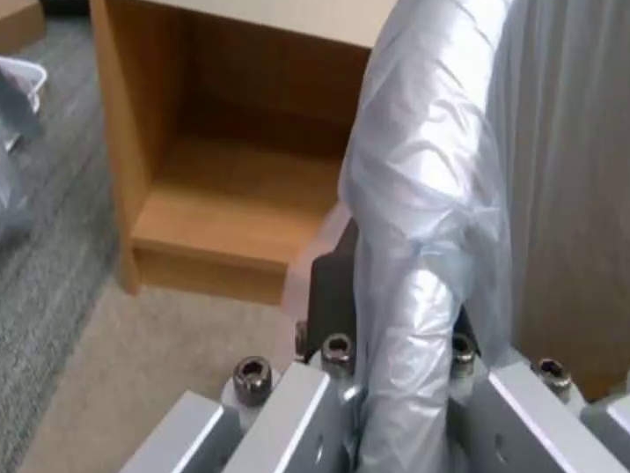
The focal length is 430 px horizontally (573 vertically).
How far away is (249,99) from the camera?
738 millimetres

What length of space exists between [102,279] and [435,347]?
1.767 ft

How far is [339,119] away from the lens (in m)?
0.749

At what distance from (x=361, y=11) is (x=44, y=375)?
16.55 inches

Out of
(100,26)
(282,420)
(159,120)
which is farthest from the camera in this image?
(159,120)

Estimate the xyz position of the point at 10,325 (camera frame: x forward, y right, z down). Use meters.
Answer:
(0.487, -0.337, 0.074)

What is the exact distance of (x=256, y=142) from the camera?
2.191ft

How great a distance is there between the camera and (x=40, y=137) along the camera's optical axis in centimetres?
70.6

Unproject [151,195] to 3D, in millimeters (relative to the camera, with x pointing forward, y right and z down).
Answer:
(549, -205, -38)

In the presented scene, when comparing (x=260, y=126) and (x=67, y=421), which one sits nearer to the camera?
(x=67, y=421)

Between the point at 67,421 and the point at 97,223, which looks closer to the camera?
the point at 67,421

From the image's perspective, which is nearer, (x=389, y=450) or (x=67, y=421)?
(x=389, y=450)

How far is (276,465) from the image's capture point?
73mm

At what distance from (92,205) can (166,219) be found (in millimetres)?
171

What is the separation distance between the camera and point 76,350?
481 mm

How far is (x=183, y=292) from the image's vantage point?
54.8cm

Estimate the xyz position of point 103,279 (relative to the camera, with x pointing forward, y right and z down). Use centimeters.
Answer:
(54.6, -26.4, 4.0)

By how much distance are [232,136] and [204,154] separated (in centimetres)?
6.0

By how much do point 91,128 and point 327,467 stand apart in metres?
0.776

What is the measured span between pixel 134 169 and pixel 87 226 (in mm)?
158

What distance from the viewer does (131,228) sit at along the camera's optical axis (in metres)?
0.501

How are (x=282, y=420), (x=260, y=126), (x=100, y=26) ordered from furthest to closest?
(x=260, y=126) → (x=100, y=26) → (x=282, y=420)

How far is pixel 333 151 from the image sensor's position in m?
0.690
